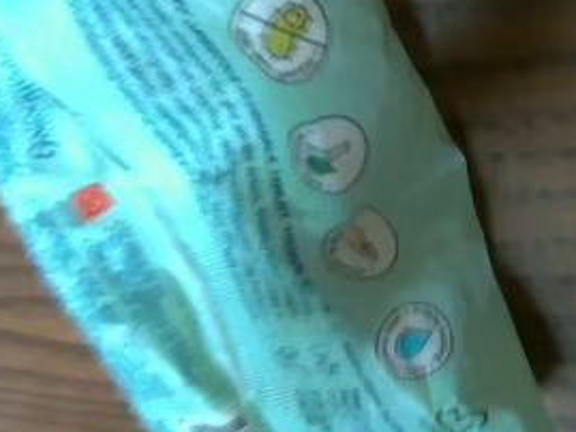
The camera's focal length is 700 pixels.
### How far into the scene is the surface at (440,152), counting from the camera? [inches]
Approximately 4 inches.

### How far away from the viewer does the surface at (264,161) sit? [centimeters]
Approximately 11 centimeters.

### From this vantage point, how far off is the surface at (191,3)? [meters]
Approximately 0.10 meters.

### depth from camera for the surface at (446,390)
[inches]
Approximately 5 inches.

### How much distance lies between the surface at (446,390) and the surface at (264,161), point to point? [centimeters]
Approximately 5 centimeters.

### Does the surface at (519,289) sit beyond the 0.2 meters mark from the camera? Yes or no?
No.

